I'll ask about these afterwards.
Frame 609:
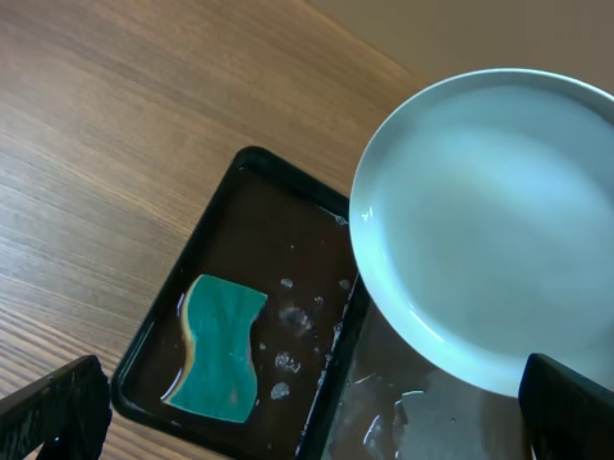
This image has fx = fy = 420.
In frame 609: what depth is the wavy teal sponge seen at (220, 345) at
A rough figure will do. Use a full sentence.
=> Looking through the camera, the wavy teal sponge seen at (220, 345) is about 363 mm away.
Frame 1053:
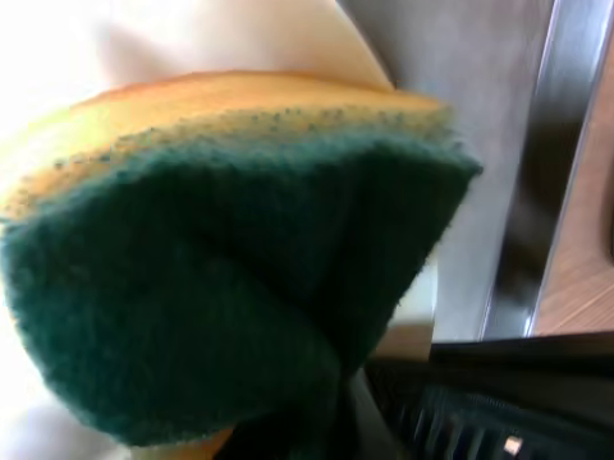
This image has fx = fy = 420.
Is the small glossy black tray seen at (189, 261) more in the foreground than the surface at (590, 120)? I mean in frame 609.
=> no
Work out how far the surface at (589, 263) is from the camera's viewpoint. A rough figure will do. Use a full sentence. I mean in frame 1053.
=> From the lens, the surface at (589, 263) is about 244 mm away.
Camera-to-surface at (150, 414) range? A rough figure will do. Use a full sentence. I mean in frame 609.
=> The distance from the camera to the surface at (150, 414) is 343 mm.
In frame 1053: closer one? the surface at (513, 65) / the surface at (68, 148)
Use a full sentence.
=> Comparing the surface at (513, 65) with the surface at (68, 148), the nearer to the camera is the surface at (68, 148).
